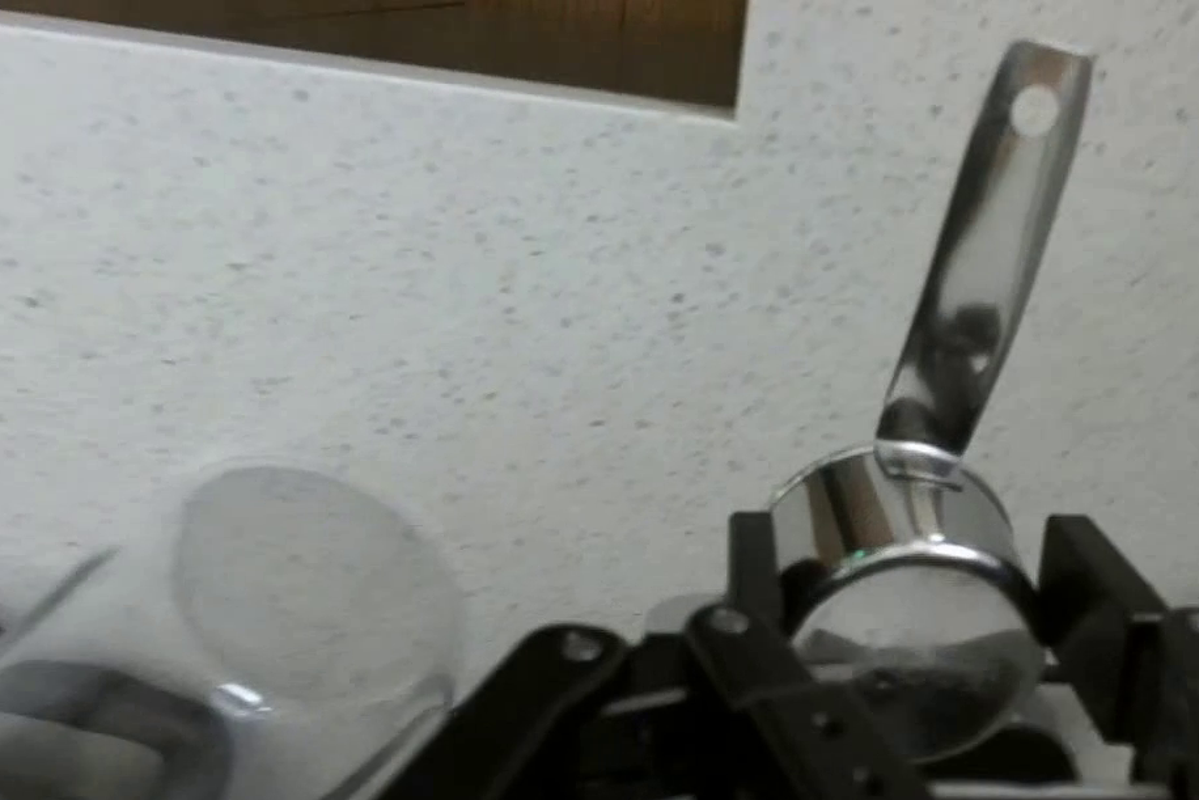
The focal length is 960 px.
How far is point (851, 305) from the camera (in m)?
0.293
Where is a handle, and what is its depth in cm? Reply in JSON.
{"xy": [1025, 132], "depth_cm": 15.1}
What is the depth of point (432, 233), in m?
0.282
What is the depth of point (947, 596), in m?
0.155
